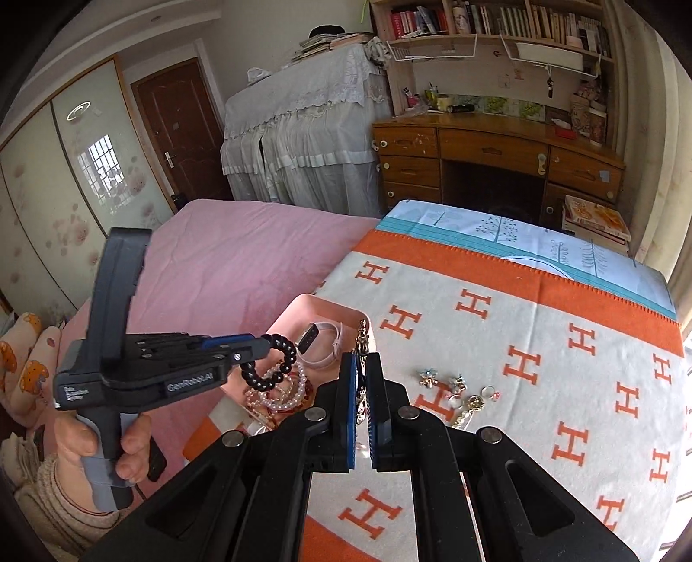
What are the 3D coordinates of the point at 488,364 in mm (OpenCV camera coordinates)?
(156, 81, 285)

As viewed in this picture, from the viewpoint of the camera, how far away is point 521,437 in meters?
0.213

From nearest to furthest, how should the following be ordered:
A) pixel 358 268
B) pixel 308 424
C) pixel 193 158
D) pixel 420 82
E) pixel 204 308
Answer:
pixel 308 424 → pixel 358 268 → pixel 204 308 → pixel 420 82 → pixel 193 158

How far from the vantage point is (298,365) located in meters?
0.327

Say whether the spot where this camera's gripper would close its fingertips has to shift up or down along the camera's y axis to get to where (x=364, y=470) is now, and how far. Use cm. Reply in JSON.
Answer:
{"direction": "down", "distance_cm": 14.3}

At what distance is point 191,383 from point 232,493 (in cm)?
10.1

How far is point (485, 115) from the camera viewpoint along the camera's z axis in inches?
41.66

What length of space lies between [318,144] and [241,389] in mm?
1379

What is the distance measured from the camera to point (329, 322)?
0.357 m

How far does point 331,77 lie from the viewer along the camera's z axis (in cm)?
109.7

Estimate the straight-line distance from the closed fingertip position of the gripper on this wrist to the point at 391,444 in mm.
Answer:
59

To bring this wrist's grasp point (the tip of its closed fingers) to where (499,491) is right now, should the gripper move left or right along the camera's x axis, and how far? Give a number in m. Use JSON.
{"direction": "right", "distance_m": 0.033}

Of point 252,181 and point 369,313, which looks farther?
point 252,181

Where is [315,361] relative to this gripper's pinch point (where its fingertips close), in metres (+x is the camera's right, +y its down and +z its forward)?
(-0.057, 0.048, 0.210)

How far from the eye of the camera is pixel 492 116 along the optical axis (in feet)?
3.348

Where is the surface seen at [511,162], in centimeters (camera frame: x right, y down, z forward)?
(63.4, -55.8, 85.5)

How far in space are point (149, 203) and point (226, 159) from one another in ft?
2.858

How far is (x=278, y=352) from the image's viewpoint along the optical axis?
13.74 inches

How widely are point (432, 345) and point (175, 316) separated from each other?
778mm

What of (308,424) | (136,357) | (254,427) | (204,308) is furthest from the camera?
(204,308)

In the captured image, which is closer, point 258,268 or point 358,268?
point 358,268

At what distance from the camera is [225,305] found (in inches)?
26.72

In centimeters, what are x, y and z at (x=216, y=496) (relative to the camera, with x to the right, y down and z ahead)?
(-3.4, 4.8, 4.3)

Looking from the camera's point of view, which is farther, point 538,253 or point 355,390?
point 538,253

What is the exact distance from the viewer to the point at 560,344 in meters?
0.270

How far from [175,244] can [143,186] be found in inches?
54.76

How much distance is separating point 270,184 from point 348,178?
71.1 cm
